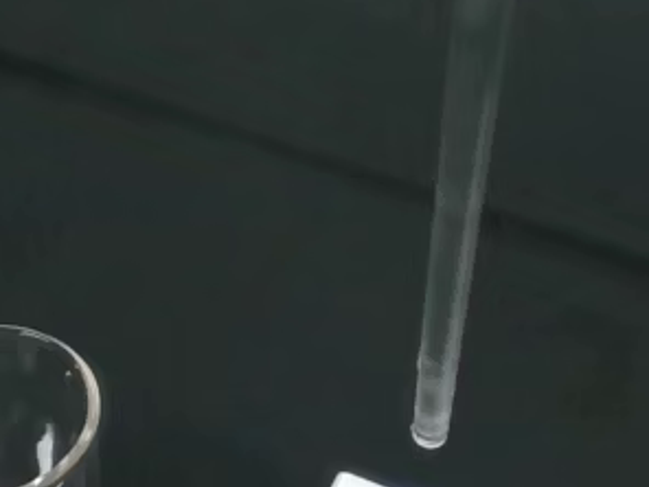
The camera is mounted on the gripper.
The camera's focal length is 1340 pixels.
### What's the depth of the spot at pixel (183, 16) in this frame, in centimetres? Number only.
74.3

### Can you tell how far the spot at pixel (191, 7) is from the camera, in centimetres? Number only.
75.0

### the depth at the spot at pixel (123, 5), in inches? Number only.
29.3

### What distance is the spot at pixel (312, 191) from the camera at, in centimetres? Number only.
64.6

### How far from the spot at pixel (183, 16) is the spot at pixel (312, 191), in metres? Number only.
0.156

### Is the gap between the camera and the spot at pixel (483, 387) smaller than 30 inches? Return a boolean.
true

